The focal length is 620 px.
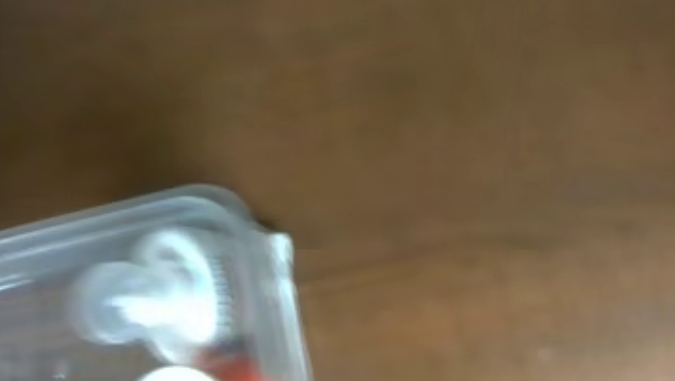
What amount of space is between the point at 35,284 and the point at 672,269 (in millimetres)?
380

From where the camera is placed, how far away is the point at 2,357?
39.8cm

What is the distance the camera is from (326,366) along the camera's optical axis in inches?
14.12

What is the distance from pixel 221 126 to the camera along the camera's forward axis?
0.39 metres

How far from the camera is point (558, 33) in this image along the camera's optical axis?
0.36 metres

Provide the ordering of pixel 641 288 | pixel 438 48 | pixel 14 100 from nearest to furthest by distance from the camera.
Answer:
pixel 641 288, pixel 438 48, pixel 14 100

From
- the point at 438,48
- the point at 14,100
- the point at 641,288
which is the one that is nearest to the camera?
the point at 641,288

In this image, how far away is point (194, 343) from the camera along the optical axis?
0.881 ft

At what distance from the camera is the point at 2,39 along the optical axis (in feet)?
1.39

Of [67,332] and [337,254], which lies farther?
[67,332]

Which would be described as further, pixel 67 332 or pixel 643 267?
pixel 67 332

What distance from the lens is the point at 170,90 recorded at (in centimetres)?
39.7

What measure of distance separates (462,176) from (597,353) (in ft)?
0.42

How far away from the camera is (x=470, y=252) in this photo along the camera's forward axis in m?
0.35

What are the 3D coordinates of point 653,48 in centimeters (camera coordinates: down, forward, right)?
(-8.3, 34.4, 18.4)

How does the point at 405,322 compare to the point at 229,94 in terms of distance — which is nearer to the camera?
the point at 405,322

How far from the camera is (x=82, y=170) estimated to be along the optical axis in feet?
1.32

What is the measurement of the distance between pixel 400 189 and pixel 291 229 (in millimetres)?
69

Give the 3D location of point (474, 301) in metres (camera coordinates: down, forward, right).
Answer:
(0.064, 0.346, 0.079)

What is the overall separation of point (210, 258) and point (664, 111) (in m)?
0.26

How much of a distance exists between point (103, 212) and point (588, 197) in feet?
0.93

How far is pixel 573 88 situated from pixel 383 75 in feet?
0.37

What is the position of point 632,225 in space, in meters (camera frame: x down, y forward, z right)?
(0.020, 0.334, 0.168)
